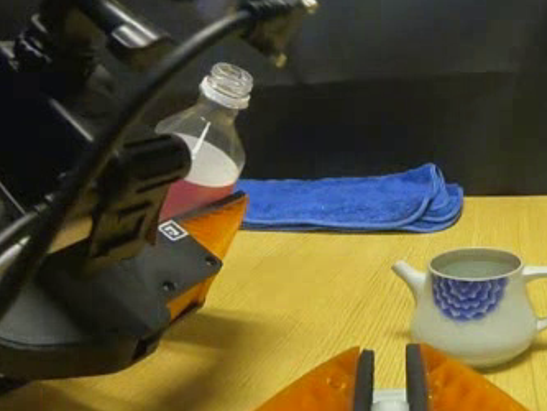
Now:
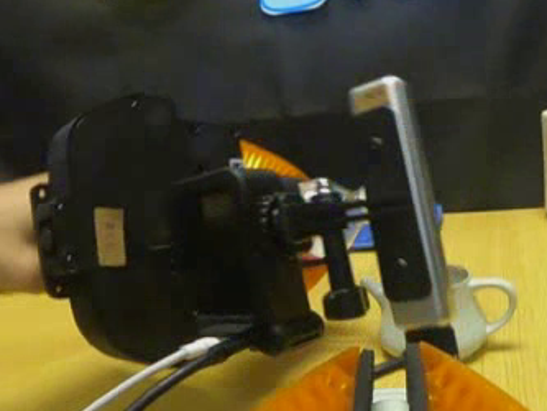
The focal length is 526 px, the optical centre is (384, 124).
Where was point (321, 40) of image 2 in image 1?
[342, 4]
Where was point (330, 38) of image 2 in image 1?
[353, 3]
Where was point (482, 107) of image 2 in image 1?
[509, 84]
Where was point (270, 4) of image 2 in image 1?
out of view
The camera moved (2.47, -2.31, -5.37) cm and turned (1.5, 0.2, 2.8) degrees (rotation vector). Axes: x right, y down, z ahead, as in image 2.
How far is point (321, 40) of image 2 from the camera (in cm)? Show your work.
Same point in image 1: (342, 4)
Lens distortion: too large to triangulate
Depth ≈ 76.8 cm
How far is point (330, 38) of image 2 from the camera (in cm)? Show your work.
Same point in image 1: (353, 3)
Lens distortion: too large to triangulate
Depth ≈ 76.6 cm
